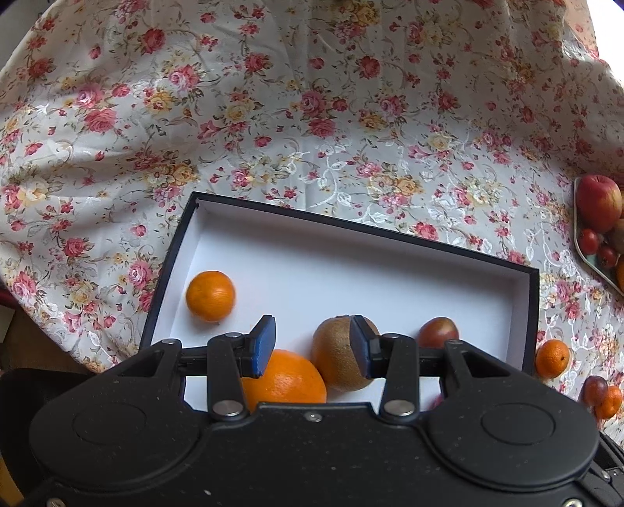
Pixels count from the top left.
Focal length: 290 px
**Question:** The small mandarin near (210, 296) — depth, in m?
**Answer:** The depth is 0.210 m.

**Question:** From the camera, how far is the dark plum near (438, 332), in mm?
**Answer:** I'd estimate 202 mm.

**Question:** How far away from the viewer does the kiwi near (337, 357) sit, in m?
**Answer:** Roughly 0.186 m.

